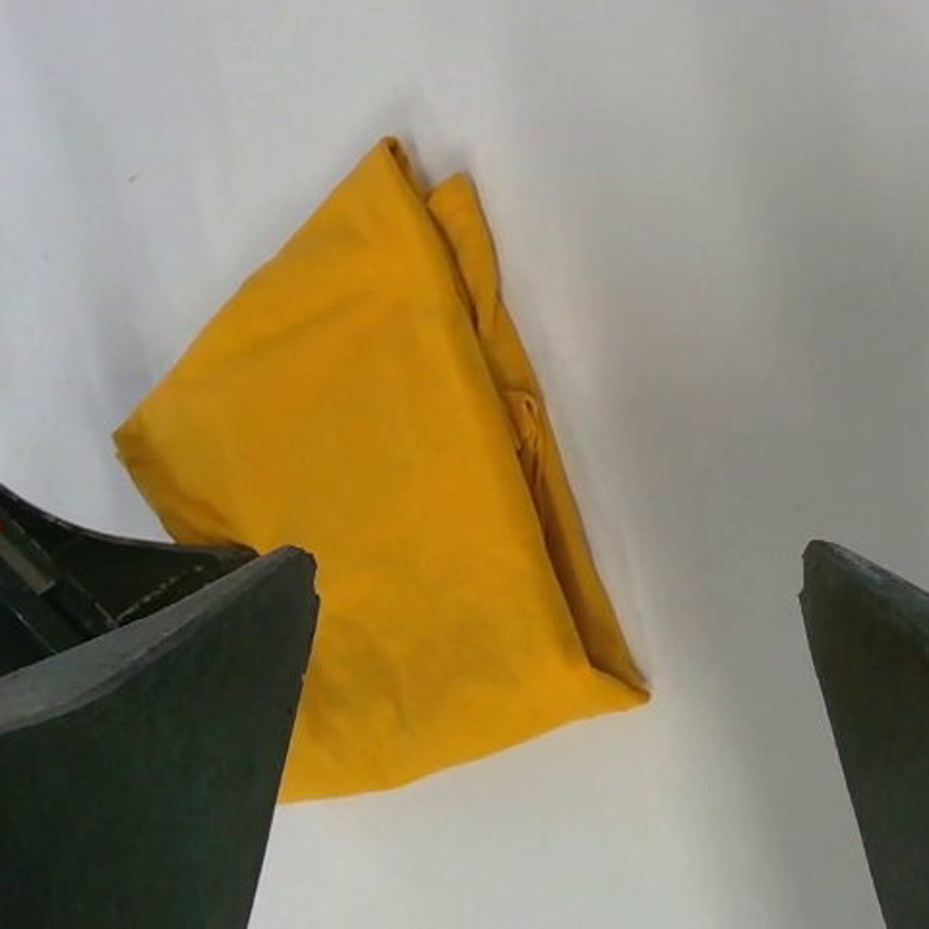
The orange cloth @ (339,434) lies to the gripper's left.
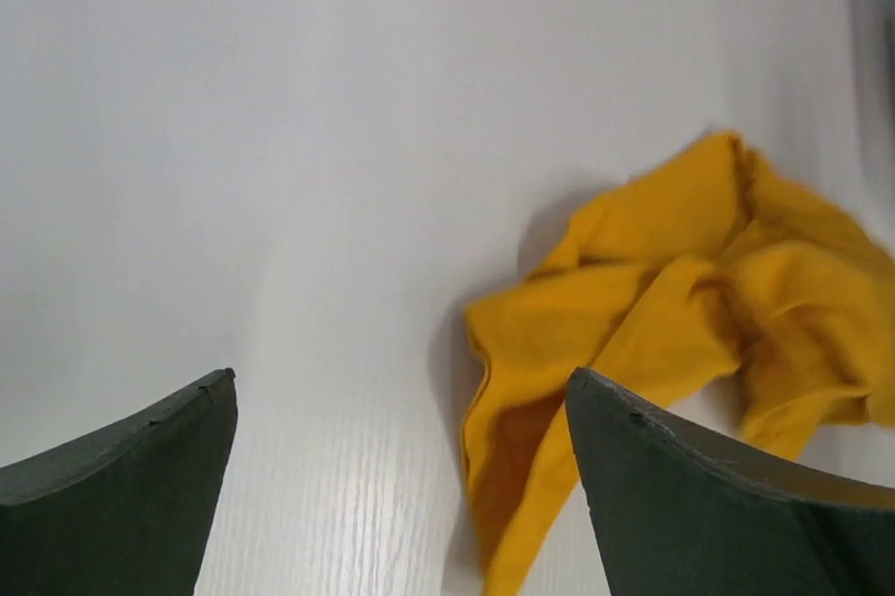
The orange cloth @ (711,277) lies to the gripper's right.
